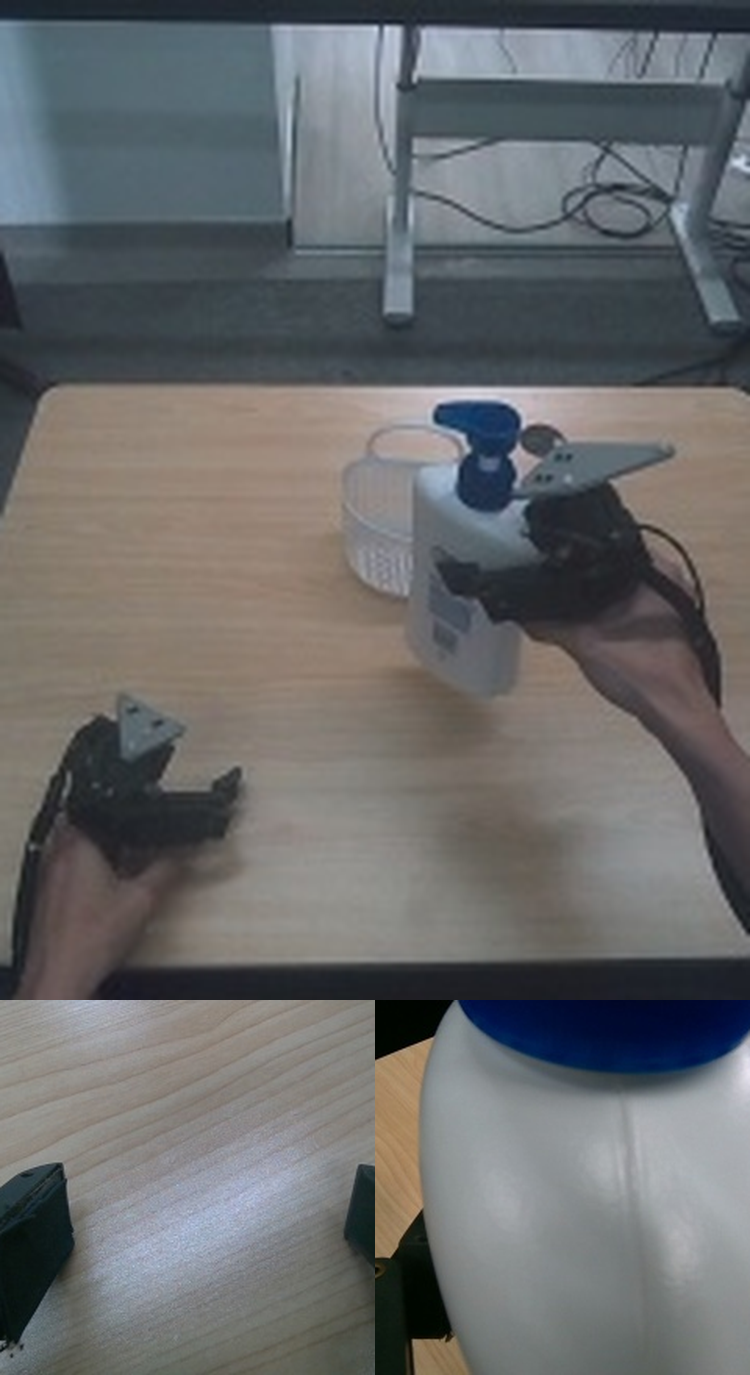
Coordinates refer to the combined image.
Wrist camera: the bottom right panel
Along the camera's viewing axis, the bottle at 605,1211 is 5.8cm out.
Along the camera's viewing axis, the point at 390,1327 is 5.9cm out.
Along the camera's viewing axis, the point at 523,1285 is 5.7cm out.
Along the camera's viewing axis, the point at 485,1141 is 6.3cm out.
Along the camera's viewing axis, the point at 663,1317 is 5.7cm out.
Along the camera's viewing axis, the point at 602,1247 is 5.7cm out.
